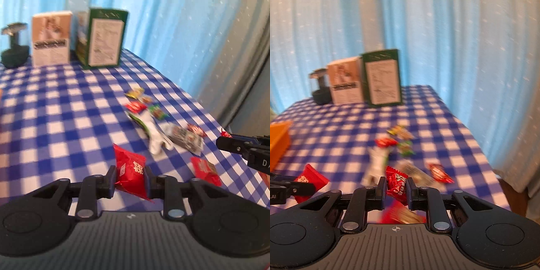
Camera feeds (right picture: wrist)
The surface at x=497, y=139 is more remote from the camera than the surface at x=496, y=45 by 310 mm.
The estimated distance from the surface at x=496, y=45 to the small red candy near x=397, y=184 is 804 mm.
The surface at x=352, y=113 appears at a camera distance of 528 mm.
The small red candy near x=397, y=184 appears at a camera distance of 130 mm.
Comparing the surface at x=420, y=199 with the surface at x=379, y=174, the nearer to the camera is the surface at x=420, y=199.
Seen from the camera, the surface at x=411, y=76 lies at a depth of 779 mm.
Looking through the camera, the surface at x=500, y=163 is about 1040 mm away.
